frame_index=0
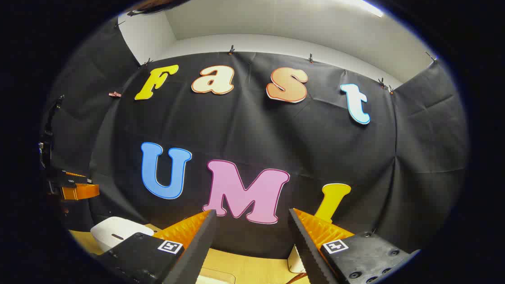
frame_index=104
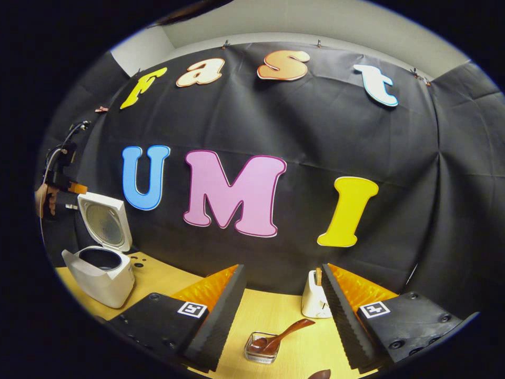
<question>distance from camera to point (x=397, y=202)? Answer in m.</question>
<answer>0.446 m</answer>
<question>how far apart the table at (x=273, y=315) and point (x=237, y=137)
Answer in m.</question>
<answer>0.737 m</answer>
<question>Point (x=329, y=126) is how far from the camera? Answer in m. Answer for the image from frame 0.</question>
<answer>0.615 m</answer>
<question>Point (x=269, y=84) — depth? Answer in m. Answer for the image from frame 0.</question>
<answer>0.682 m</answer>
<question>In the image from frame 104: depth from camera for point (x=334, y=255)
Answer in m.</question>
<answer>0.545 m</answer>
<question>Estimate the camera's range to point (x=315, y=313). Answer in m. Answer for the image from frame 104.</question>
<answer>0.376 m</answer>
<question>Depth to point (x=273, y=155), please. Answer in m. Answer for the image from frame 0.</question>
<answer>0.608 m</answer>
